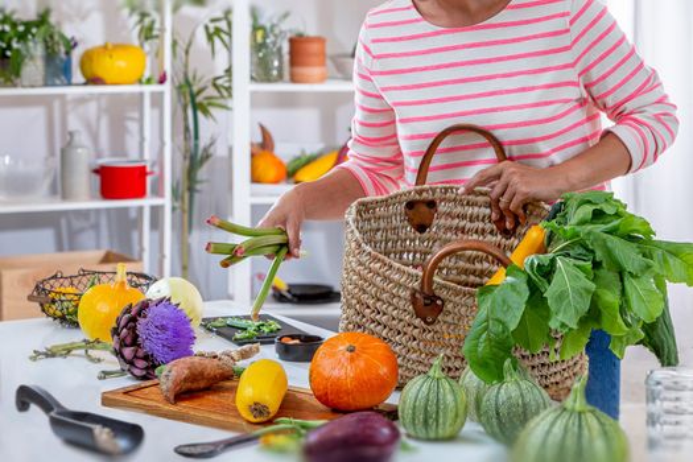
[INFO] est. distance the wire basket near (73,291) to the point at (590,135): 1.12m
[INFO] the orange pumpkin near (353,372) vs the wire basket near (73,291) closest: the orange pumpkin
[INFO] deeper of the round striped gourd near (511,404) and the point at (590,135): the point at (590,135)
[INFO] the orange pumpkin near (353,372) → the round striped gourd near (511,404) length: 0.39m
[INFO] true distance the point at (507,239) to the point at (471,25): 0.57m
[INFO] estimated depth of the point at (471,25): 3.50m
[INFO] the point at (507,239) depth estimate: 3.14m
